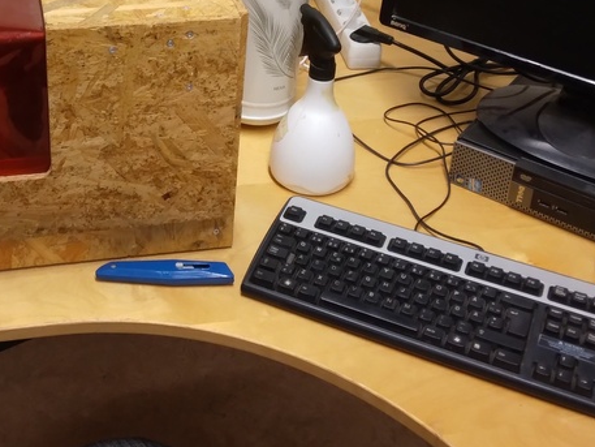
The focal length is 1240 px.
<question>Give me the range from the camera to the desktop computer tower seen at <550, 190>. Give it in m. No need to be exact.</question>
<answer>1.36 m</answer>
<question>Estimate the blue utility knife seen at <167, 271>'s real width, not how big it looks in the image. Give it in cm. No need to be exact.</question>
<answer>3 cm</answer>
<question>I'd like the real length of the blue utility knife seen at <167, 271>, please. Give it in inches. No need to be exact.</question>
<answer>6 in</answer>
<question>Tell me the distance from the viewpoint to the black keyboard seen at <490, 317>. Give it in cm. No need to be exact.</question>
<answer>122 cm</answer>
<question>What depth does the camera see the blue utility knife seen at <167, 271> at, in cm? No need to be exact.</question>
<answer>129 cm</answer>
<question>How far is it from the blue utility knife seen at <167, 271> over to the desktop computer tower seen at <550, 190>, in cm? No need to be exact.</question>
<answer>43 cm</answer>
